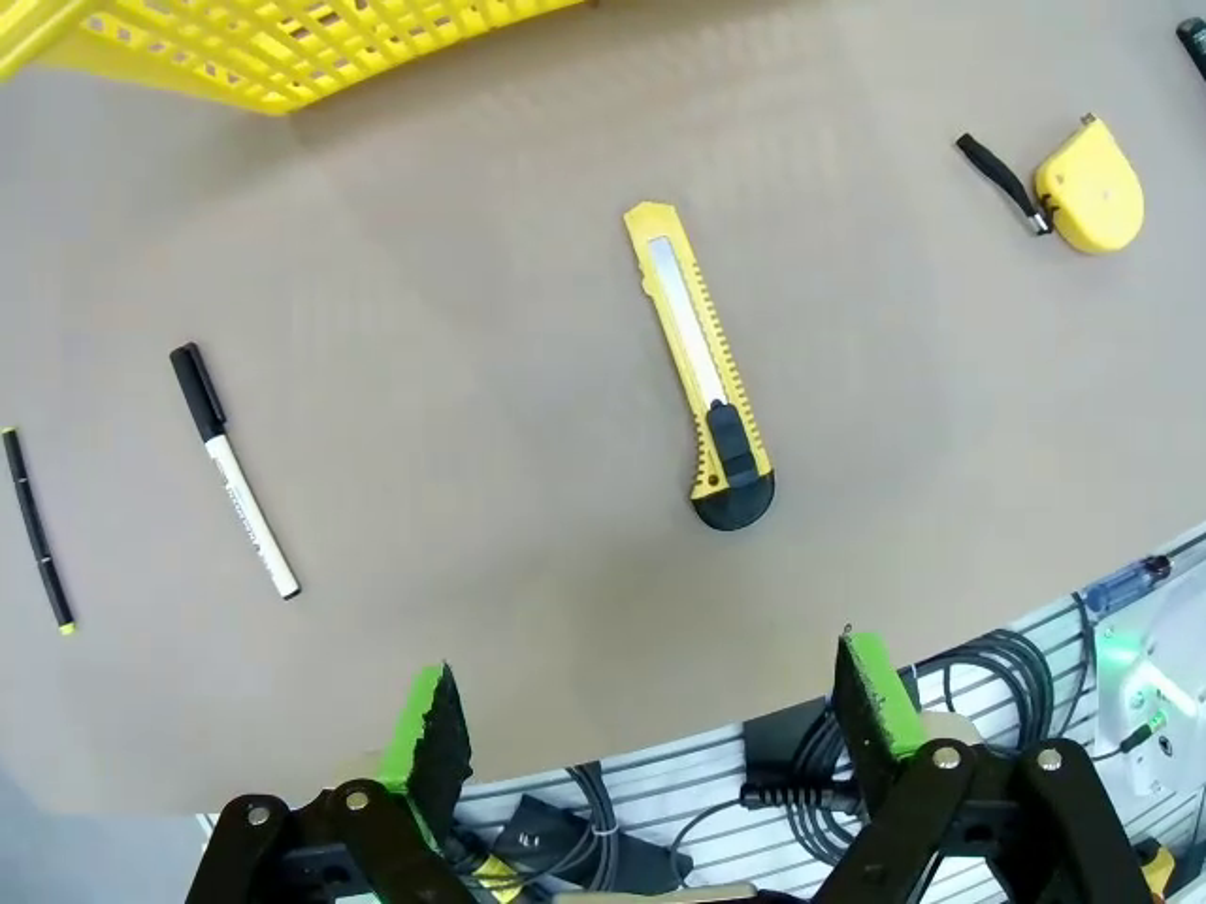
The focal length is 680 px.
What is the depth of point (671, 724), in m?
0.32
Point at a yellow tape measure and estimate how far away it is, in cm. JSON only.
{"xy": [1090, 181], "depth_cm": 24.9}
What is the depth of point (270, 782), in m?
0.34
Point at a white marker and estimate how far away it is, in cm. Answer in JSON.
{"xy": [234, 496], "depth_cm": 30.8}
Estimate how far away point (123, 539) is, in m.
0.32
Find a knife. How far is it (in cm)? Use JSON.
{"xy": [701, 377], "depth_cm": 28.8}
